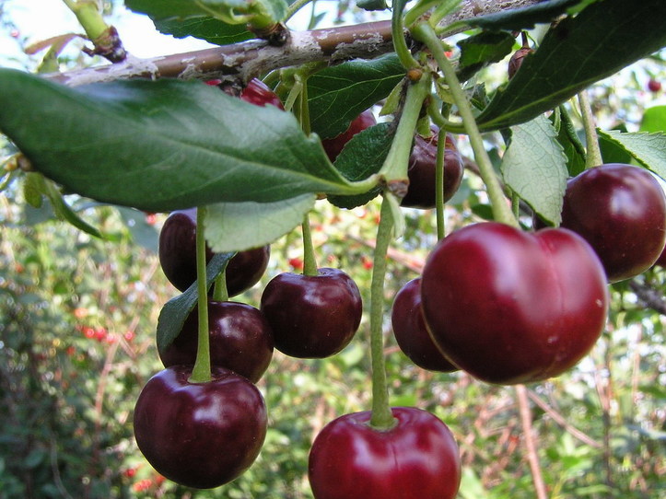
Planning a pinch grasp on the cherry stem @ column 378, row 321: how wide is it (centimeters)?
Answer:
0.2 centimeters
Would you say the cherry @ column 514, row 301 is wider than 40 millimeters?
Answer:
no
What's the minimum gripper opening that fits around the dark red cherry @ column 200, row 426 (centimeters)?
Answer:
2.1 centimeters
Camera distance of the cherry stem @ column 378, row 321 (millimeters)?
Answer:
144 millimeters
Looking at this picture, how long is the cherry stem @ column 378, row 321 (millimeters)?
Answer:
35 millimeters
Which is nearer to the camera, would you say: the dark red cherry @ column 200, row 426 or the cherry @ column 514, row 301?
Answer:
the cherry
